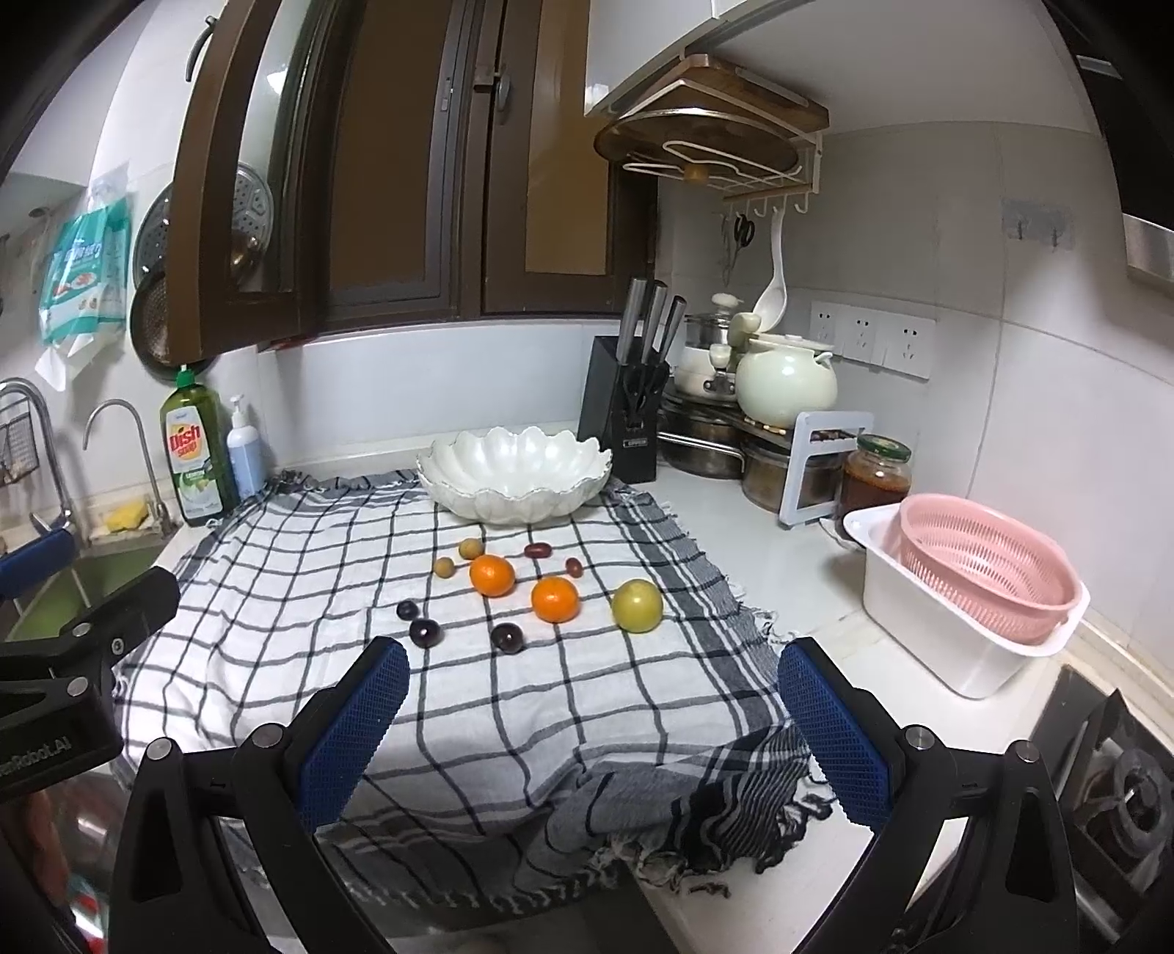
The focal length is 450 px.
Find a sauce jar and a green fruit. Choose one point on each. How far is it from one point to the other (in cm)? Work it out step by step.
Sauce jar: at (878, 475), depth ≈ 52.1 cm
Green fruit: at (637, 607), depth ≈ 39.8 cm
Offset in the image plane ≈ 36.7 cm
Depth offset = 52.1 - 39.8 = 12.3 cm
Distance = √(offset in the image plane² + depth offset²) = √(36.7² + 12.3²) = 38.7 cm
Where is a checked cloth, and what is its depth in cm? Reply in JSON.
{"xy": [515, 776], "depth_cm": 28.9}
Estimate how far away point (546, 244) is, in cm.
77.8
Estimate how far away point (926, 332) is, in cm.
49.7
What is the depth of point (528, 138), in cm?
65.1
